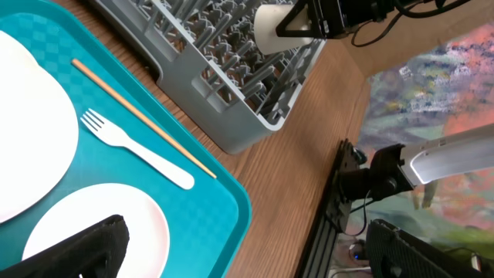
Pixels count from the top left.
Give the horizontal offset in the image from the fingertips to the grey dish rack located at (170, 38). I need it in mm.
left by 99 millimetres
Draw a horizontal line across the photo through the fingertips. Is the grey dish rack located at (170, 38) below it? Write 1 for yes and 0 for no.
0
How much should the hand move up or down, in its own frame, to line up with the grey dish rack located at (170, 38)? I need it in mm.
up by 47 millimetres
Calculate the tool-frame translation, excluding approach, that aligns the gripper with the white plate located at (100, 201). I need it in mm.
left by 151 millimetres, then down by 97 millimetres
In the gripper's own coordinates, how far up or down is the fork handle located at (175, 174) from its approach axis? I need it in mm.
down by 119 millimetres
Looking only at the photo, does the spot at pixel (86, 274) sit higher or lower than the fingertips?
lower
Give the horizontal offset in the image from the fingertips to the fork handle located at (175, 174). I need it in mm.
left by 98 millimetres
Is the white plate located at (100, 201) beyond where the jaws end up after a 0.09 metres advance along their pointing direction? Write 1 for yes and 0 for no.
1
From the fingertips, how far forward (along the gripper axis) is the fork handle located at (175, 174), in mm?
~214 millimetres
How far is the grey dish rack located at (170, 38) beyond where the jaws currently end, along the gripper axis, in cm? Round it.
~28 centimetres
